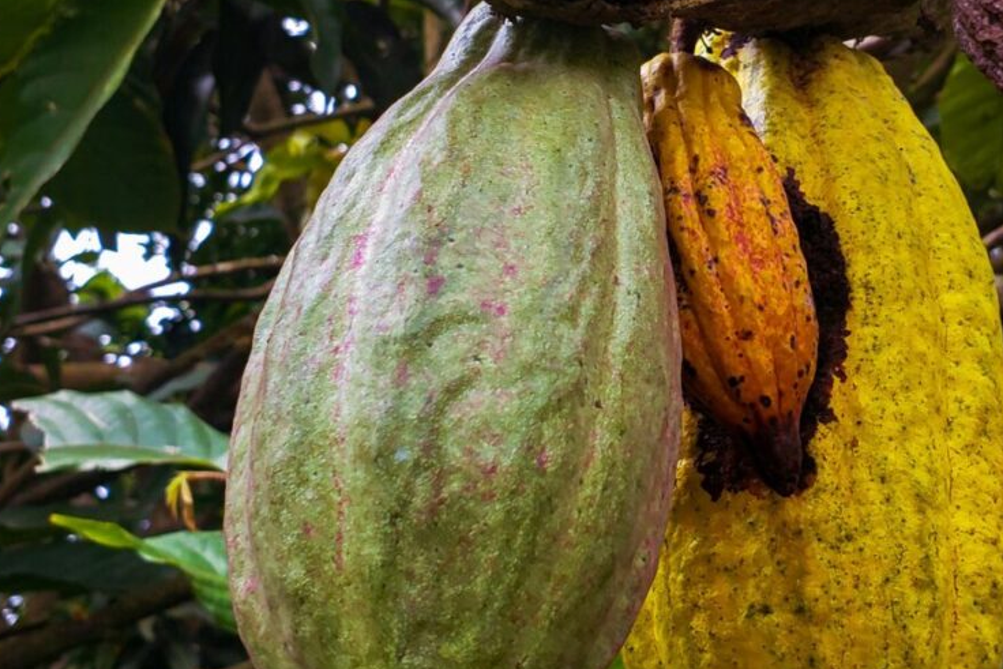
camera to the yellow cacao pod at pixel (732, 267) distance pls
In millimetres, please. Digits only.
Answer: 538
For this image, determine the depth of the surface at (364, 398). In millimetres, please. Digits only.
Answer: 488
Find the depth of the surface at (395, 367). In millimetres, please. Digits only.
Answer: 490
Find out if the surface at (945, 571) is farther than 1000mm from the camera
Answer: no
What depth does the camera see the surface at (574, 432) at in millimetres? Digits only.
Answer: 491
